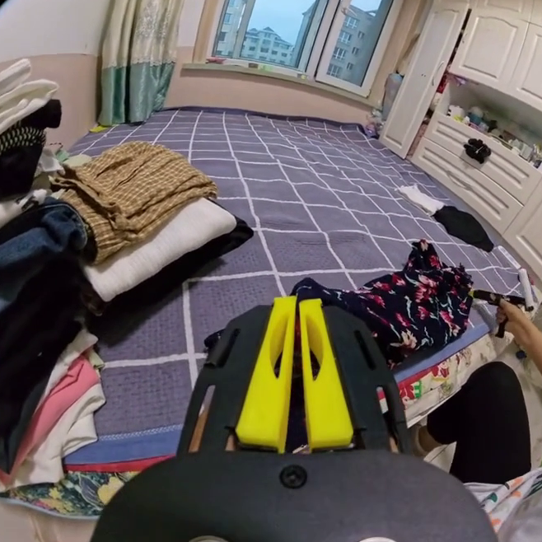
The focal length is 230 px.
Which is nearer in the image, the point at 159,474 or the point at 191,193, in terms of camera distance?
the point at 159,474

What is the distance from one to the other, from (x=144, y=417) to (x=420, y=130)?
2114 mm

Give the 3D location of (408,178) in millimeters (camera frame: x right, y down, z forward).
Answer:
(880, -633, 1296)

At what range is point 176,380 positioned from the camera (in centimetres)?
28.1

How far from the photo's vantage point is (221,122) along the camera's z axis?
134.4 cm

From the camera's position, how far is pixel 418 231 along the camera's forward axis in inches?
31.53

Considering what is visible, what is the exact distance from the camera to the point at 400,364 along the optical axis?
36.1 centimetres

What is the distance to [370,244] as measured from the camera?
637 mm

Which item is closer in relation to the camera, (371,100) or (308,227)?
(308,227)

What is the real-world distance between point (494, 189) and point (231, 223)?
1.547m

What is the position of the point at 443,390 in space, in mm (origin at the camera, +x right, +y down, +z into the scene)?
(354, 241, 351)

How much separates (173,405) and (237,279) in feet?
0.809

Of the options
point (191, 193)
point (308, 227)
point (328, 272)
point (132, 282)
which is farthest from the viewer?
point (308, 227)

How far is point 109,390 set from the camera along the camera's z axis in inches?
9.80

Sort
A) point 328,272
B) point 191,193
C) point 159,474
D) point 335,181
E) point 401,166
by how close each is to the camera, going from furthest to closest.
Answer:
1. point 401,166
2. point 335,181
3. point 328,272
4. point 191,193
5. point 159,474

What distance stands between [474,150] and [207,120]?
1.696 m

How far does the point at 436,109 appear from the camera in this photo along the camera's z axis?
1.201 metres

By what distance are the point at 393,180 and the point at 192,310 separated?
1.287m

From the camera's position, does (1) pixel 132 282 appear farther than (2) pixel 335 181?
No

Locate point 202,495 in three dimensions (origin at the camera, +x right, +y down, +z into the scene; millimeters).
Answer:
(-19, 53, 38)

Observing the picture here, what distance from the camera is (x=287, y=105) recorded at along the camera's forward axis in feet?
5.235

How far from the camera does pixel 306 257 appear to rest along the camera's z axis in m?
0.525

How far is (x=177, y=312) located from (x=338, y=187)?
804 millimetres
